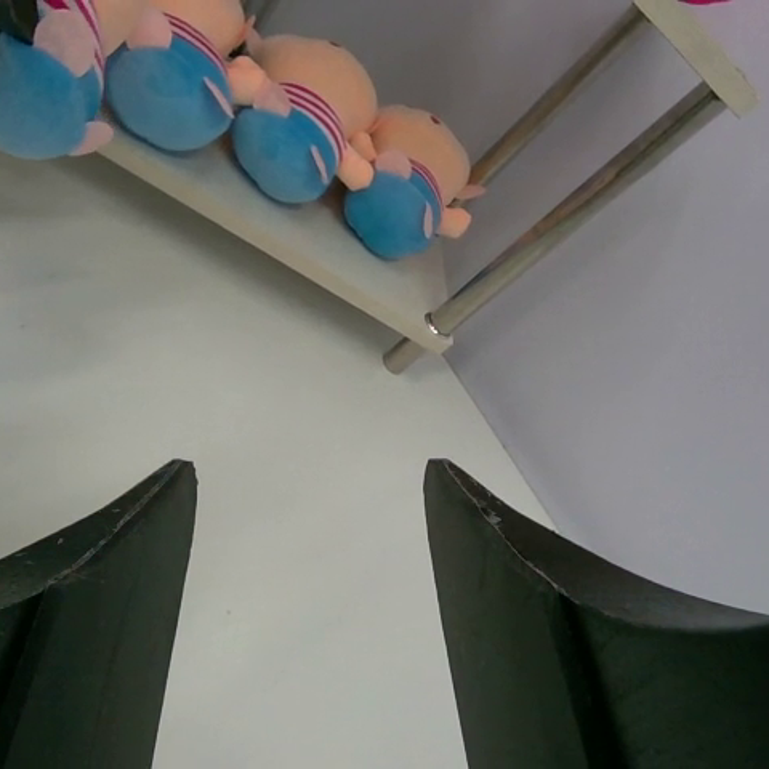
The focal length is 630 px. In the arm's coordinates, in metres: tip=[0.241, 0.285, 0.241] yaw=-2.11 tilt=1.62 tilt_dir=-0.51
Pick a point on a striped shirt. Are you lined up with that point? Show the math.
Striped shirt: at (305, 100)
Spot straight below the gripper: (19, 709)
Offset right in the image ≈ 0.041 m
Offset up in the image ≈ 0.418 m
Image right, in the arm's axes = (cos(yaw), sin(yaw)) = (cos(-2.11), sin(-2.11)) = (-0.513, -0.858)
Image up, in the arm's axes = (-sin(yaw), cos(yaw)) = (0.858, -0.513)
Move = offset right · image right + offset up · image up = 0.041 · (-0.513, -0.858) + 0.418 · (0.858, -0.513) = (0.338, -0.250) m
Target = tip + move = (0.241, 0.285) + (0.338, -0.250) = (0.579, 0.035) m
Length of the move = √(0.338² + (-0.250)²) = 0.420 m
Lined up (within 0.02 m)? 0.420 ≥ 0.02, so no
